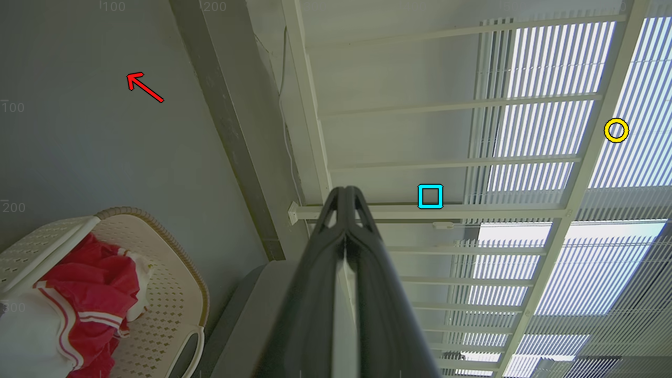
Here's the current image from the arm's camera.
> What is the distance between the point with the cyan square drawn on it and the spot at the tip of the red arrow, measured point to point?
949 millimetres
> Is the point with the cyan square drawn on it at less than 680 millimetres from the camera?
no
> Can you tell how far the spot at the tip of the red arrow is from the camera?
470 millimetres
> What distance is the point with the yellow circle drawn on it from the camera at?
778 millimetres
